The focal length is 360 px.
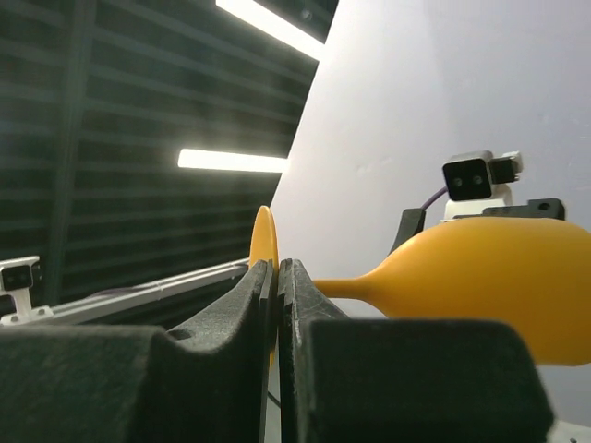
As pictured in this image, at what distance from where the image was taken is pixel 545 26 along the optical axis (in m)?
0.64

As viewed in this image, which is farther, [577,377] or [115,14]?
[115,14]

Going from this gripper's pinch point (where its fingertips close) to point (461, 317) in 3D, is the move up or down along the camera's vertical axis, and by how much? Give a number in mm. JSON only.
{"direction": "down", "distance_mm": 24}

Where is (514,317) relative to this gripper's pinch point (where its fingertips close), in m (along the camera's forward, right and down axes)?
(0.001, 0.099, 0.022)

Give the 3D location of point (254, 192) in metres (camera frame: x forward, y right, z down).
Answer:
(2.817, -0.323, -0.251)

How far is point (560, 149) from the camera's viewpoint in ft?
2.13

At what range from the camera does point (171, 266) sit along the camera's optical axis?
2513 millimetres

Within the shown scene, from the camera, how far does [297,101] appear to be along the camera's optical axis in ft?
8.82

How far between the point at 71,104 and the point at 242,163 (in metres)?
1.09

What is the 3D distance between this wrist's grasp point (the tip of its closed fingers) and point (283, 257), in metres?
0.90

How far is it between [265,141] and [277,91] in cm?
35.6

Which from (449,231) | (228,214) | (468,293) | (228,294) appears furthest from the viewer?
(228,214)

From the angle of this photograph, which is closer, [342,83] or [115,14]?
[342,83]

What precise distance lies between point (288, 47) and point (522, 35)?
6.541 feet

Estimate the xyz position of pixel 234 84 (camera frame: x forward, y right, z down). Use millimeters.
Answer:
(2223, -381, -863)

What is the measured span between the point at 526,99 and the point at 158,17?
1.72 m

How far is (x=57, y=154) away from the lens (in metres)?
1.66

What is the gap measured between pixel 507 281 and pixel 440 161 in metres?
0.68

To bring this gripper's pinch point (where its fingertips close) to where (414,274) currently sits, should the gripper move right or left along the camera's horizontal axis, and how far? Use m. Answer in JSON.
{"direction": "right", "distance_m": 0.063}

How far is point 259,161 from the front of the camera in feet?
8.58

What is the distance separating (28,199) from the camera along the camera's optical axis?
5.395 feet

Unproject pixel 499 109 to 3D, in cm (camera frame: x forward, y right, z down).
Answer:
(69.9, 39.4, -22.4)

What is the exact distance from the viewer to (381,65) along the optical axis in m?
0.82

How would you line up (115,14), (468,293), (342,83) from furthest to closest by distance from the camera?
(115,14) > (342,83) > (468,293)

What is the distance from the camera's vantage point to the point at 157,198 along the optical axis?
218.7 cm

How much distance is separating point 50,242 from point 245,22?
158.1 centimetres

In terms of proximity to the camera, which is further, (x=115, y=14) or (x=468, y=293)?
(x=115, y=14)
